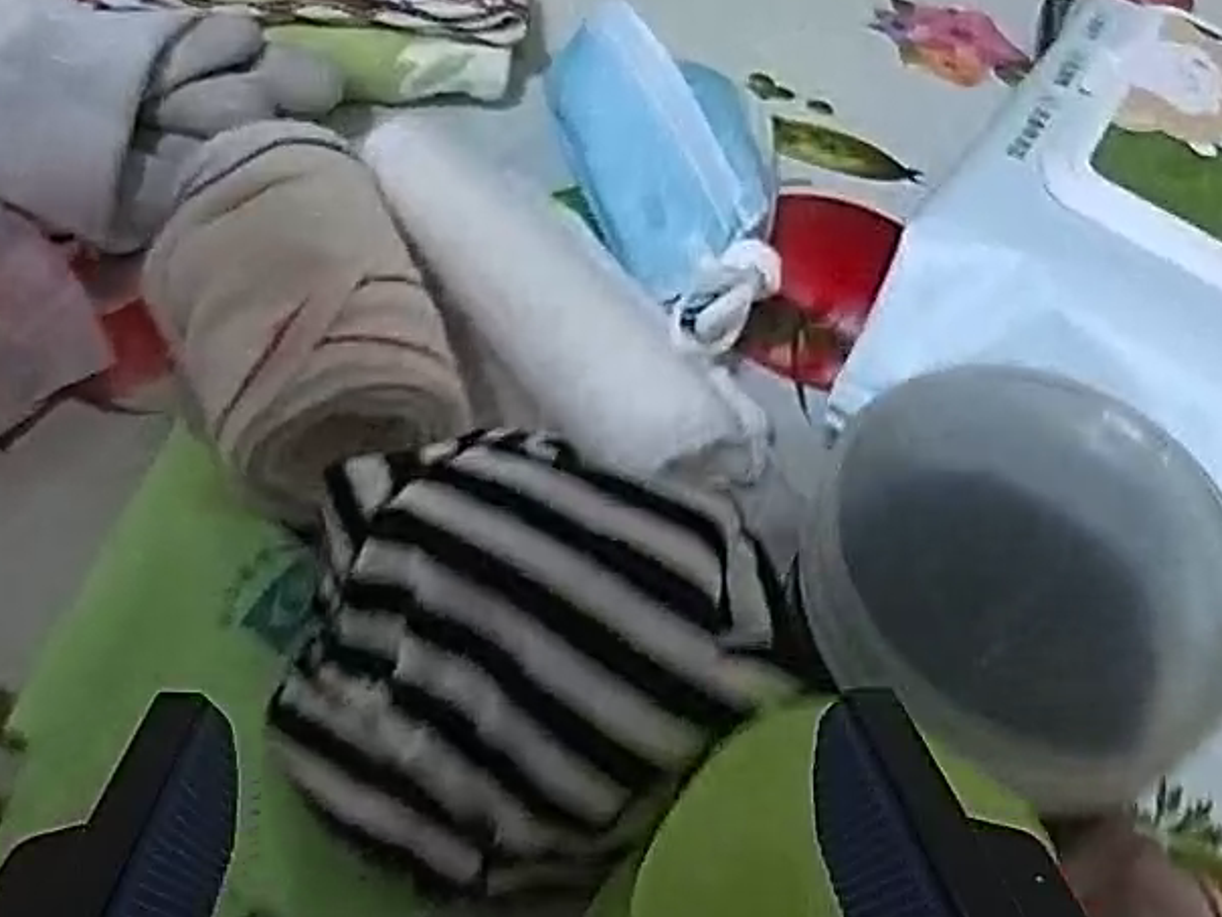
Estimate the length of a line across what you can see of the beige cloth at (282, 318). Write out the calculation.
Real span: about 4.5 cm
Opposite edges: (182, 369), (410, 255)
Span in pixels = sqrt((410 - 182)^2 + (369 - 255)^2) = 255 px
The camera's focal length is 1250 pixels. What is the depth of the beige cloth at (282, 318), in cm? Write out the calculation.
Distance = focal length * real span / span in pixels = 1250 * 4.5 / 255 = 22.1 cm
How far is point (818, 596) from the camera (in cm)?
16.1
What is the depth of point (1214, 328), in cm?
19.7
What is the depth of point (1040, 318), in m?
0.206
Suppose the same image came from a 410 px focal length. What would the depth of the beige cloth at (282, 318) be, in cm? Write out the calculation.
Distance = focal length * real span / span in pixels = 410 * 4.5 / 255 = 7.2 cm
